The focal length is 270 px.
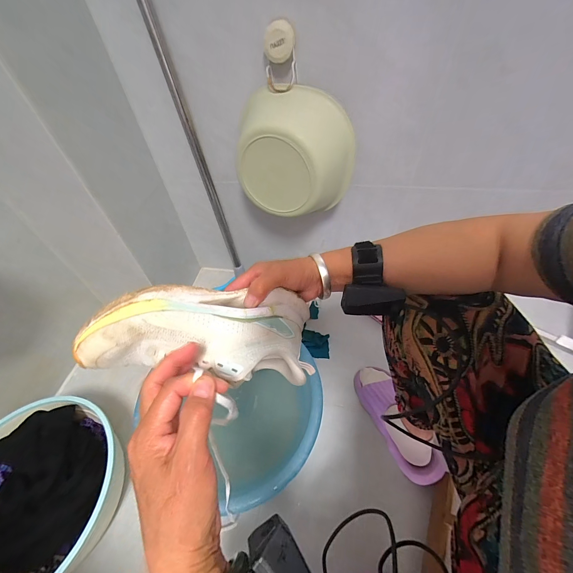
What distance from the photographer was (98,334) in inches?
10.00

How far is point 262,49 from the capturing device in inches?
20.14

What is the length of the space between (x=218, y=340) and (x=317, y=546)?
51.7cm

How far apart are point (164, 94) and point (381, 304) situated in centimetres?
68.5

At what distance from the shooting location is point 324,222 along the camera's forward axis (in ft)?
2.636

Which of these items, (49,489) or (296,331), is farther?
(49,489)

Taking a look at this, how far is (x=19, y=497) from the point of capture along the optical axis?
49.4cm

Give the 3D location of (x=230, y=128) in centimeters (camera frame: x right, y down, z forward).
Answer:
(-13.0, -36.3, 63.3)

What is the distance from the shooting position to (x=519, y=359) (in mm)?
343

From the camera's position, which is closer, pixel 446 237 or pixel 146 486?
pixel 146 486

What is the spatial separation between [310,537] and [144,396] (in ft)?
1.753

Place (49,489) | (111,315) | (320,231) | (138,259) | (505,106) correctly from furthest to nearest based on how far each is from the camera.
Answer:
(320,231), (138,259), (505,106), (49,489), (111,315)

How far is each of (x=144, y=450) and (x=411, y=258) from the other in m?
0.320

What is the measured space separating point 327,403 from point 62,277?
2.635 ft

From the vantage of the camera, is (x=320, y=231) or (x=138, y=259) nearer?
(x=138, y=259)

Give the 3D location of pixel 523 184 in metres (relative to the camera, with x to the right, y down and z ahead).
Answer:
(0.531, -0.227, 0.636)

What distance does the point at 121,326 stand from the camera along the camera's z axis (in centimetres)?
25.5

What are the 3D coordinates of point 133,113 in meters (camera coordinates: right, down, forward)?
(-0.368, -0.413, 0.648)

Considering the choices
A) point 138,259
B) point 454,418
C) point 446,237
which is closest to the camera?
point 446,237

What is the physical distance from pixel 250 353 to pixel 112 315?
14.0 centimetres

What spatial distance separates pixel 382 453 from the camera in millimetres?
616

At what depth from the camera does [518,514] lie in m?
0.187

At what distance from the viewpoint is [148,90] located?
2.054 feet
